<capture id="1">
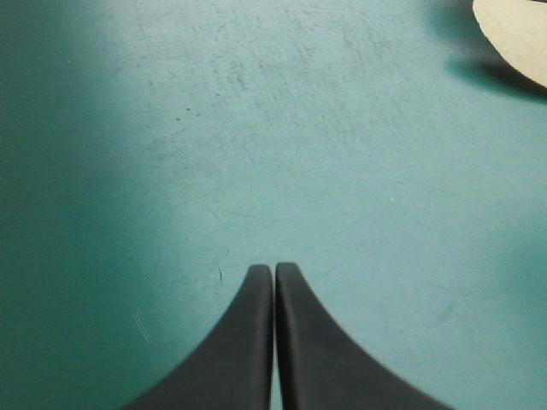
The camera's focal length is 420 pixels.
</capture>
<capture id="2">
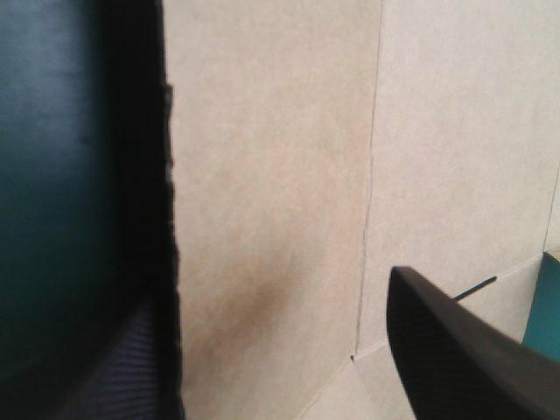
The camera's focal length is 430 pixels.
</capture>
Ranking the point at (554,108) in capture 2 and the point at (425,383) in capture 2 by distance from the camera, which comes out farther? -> The point at (554,108) in capture 2.
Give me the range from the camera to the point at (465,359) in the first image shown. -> 25.7 centimetres.
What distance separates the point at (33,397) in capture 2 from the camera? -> 6.4 centimetres.
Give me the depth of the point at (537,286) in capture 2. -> 32.9 centimetres.
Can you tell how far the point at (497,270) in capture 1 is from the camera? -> 29.0 centimetres.
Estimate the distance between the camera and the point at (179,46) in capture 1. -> 38.3 centimetres.
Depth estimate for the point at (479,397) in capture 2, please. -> 7.0 centimetres.
